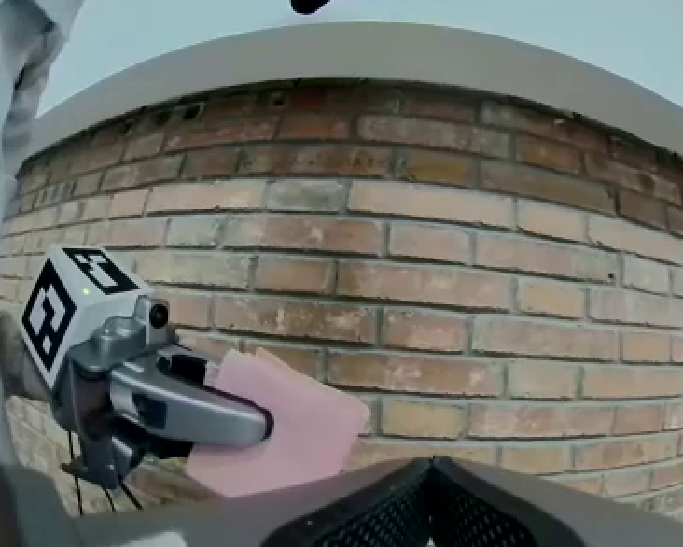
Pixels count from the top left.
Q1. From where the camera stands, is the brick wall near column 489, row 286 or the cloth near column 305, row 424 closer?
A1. The cloth.

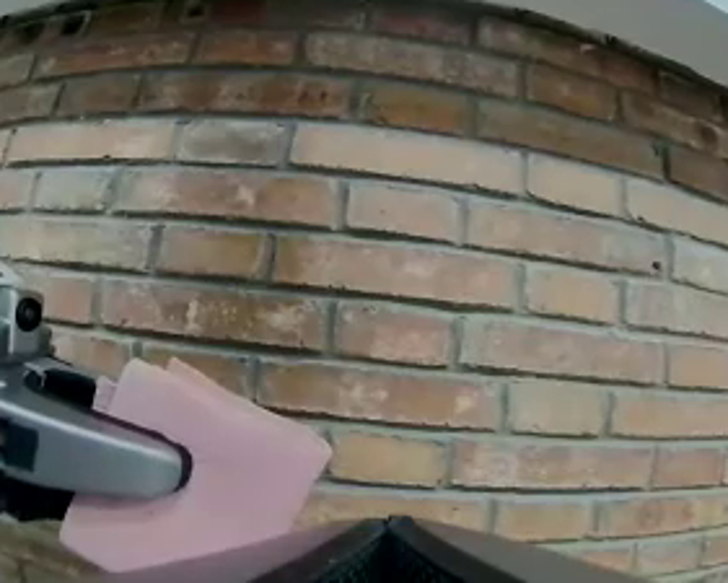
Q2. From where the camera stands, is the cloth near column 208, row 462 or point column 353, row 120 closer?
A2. The cloth near column 208, row 462.

